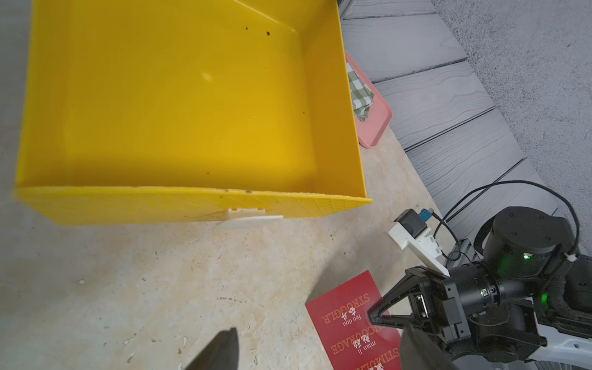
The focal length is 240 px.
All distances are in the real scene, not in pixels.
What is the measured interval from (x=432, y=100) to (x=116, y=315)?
727 millimetres

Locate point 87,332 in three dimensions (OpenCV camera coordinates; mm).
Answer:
(-176, 117, 211)

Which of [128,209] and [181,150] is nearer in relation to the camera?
[128,209]

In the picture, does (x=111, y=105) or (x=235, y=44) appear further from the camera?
(x=235, y=44)

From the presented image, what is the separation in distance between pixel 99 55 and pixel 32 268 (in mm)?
178

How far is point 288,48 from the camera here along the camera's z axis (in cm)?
25.5

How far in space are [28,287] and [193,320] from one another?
0.130 metres

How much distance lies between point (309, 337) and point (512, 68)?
0.644 m

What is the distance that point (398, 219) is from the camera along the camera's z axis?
306 millimetres

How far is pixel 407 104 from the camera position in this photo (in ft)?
2.184

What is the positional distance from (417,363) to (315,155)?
0.596 feet

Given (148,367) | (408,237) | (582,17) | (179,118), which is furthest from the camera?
(582,17)

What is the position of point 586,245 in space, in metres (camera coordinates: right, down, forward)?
(0.642, 0.122, 0.477)

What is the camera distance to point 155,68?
7.08 inches

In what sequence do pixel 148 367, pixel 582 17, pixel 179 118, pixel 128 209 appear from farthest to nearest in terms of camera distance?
pixel 582 17
pixel 148 367
pixel 179 118
pixel 128 209

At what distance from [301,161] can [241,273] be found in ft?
0.515

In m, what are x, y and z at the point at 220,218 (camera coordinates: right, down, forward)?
(-0.053, 0.023, 0.174)

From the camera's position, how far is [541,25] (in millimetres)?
453

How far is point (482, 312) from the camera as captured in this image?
0.273 meters

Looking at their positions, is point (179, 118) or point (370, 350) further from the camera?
point (370, 350)

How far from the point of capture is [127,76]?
0.551 ft

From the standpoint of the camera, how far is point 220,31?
217mm

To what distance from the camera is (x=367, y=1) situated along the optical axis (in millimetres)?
669
